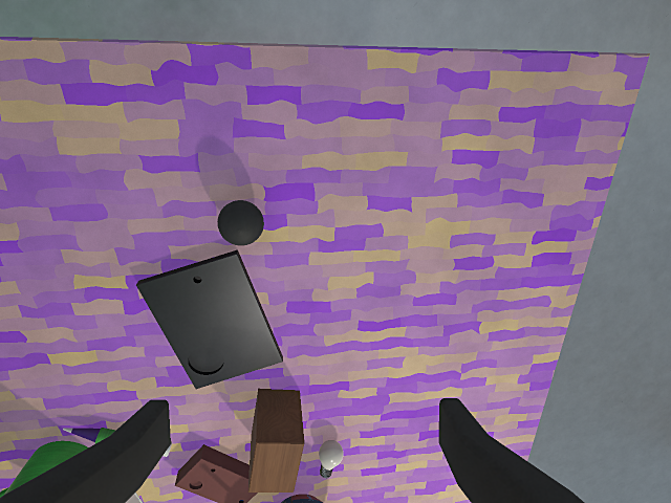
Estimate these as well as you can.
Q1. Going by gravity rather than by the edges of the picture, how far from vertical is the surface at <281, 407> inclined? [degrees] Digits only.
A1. 0

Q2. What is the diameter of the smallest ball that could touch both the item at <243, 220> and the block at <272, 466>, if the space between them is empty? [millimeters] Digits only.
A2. 199

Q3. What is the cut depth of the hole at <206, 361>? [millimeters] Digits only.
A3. 5

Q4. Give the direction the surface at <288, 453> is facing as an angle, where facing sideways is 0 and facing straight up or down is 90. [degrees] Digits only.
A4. 90

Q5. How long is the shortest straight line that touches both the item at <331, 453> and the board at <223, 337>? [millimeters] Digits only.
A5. 146

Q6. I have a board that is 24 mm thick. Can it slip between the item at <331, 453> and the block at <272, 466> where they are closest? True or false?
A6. true

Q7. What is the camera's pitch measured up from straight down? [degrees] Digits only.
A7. 26

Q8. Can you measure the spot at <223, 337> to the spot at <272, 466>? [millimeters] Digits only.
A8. 148

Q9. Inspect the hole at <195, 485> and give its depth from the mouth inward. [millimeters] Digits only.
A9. 5

